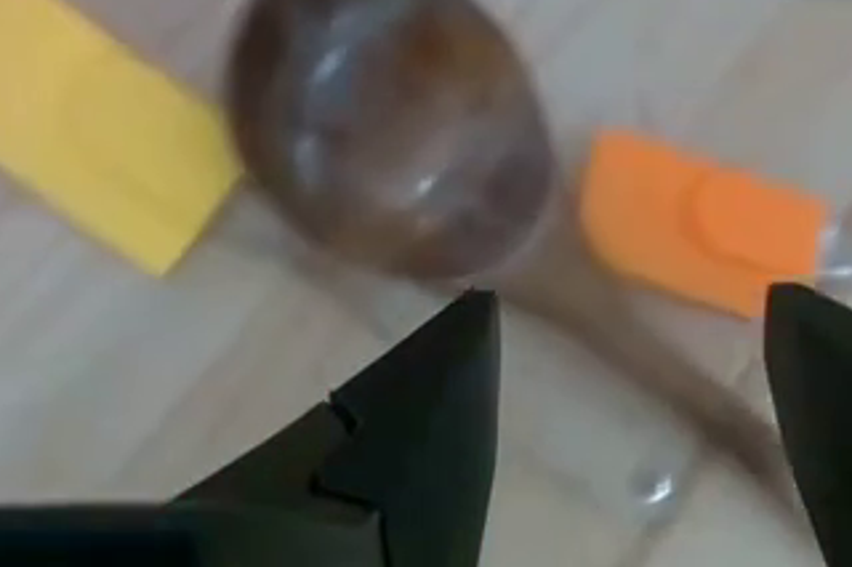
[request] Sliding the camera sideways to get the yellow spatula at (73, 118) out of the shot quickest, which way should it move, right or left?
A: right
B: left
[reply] A
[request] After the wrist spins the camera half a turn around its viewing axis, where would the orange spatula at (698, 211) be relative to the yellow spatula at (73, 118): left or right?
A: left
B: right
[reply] A
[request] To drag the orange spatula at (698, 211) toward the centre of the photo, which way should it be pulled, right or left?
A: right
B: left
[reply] B
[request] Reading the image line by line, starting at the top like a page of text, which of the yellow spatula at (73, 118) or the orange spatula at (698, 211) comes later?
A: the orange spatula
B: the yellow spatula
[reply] A
